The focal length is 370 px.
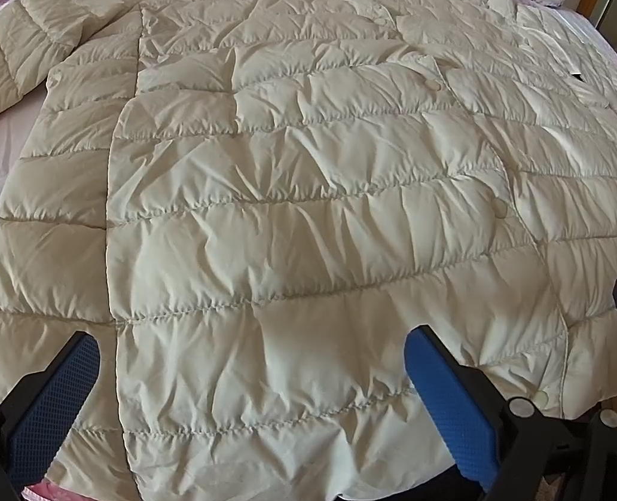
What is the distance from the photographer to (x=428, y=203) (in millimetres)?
157

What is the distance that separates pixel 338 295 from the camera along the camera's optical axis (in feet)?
0.45

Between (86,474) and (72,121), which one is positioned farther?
(72,121)

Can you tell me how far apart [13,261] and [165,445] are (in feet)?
0.33

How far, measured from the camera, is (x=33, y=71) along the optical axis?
18.9 centimetres

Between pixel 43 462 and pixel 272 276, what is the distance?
0.10 meters

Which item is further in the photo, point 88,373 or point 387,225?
point 387,225

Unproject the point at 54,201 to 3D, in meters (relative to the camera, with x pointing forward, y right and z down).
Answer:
(0.138, -0.116, -0.021)

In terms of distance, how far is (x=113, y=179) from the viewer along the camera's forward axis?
0.492 ft

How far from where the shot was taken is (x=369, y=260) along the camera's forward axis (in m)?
0.14

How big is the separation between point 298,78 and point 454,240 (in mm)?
121

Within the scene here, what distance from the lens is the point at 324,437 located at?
0.391ft

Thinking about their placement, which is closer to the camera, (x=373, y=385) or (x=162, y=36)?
(x=373, y=385)

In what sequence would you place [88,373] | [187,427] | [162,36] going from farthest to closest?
[162,36] > [187,427] > [88,373]

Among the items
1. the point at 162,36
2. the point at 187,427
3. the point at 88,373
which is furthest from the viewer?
the point at 162,36

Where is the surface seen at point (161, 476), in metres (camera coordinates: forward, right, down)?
(0.114, -0.052, 0.089)

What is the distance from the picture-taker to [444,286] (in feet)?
0.47

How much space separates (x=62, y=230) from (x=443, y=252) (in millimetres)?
165

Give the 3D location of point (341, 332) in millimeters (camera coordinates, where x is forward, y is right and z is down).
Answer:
(132, 12, 30)

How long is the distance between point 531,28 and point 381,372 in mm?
394

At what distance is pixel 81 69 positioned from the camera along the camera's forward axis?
186 millimetres

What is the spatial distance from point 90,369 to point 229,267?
64 mm

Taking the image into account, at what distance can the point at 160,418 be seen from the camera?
0.12 metres
